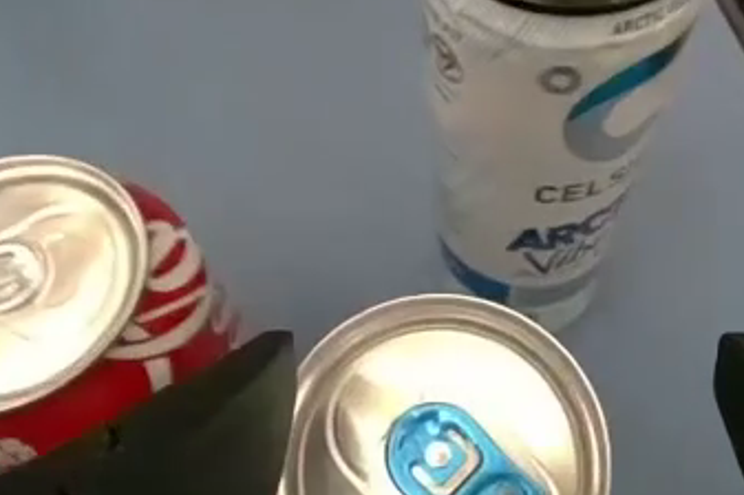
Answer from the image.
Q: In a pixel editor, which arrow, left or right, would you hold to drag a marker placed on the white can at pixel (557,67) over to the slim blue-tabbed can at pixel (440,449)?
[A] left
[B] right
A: [A]
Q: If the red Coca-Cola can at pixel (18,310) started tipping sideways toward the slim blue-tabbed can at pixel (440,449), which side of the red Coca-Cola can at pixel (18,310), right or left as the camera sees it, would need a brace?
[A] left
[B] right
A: [B]
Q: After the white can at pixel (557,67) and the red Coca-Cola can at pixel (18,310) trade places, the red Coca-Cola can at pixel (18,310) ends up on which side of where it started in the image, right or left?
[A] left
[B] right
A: [B]
